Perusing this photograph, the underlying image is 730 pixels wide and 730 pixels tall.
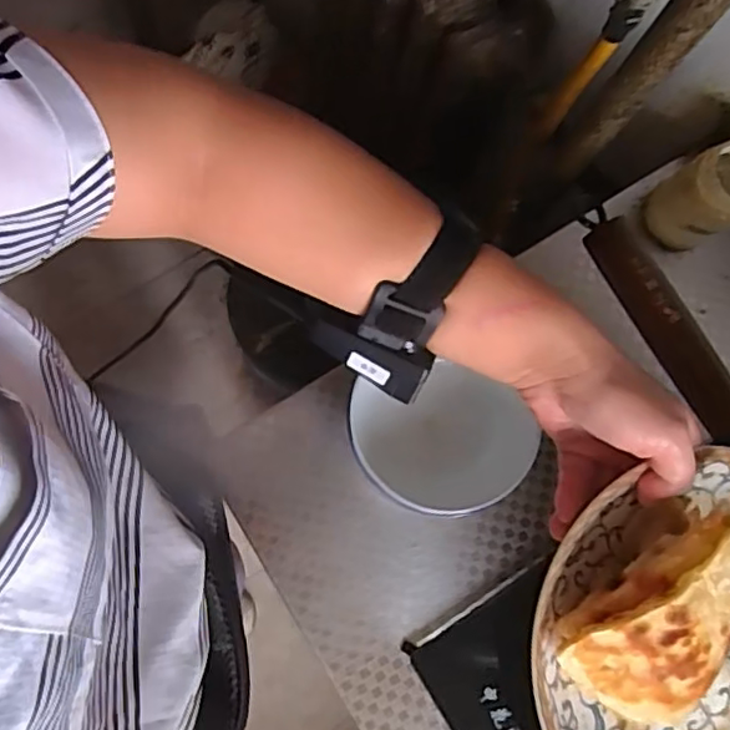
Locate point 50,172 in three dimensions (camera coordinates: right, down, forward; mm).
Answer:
(-112, -68, 238)

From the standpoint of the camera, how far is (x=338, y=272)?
0.33 metres

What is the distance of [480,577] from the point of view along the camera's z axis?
0.57 m

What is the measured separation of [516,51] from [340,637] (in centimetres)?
59.1

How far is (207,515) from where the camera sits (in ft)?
1.65

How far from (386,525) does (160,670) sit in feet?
0.76

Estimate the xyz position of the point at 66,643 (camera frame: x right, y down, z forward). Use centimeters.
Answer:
(-11.5, 10.6, 26.8)

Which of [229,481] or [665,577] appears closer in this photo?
[665,577]

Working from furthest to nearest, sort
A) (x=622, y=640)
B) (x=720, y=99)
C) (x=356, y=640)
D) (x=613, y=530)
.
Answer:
(x=720, y=99), (x=356, y=640), (x=613, y=530), (x=622, y=640)

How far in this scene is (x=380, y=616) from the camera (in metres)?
0.56

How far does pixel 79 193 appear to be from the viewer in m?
0.25

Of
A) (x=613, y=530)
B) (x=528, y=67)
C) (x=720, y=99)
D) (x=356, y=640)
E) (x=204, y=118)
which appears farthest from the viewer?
(x=528, y=67)

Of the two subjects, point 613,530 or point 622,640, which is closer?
point 622,640

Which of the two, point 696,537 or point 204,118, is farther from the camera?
point 696,537

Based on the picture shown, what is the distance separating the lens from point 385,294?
0.34 metres

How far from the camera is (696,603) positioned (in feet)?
1.10

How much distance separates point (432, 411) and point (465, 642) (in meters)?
0.32

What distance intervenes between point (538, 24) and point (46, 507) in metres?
0.69

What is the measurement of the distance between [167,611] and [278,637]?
37.61 inches

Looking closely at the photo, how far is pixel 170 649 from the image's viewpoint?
1.279 ft

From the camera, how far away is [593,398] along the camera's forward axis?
34.1cm

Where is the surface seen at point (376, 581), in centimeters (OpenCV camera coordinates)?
(0.7, 16.9, 56.2)

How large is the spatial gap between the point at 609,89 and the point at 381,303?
31.8 cm
